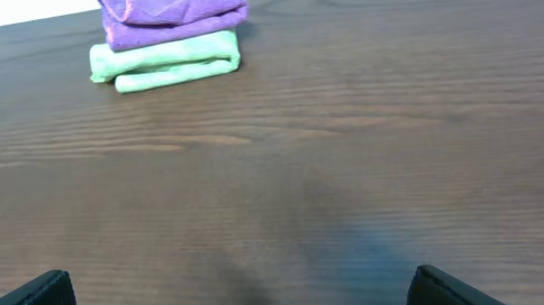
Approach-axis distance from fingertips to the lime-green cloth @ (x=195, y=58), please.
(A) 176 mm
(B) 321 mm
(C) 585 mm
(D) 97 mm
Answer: (B)
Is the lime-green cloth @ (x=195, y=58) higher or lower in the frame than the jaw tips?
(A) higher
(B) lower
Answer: (A)
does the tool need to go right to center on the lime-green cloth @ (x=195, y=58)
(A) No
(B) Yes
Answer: (A)
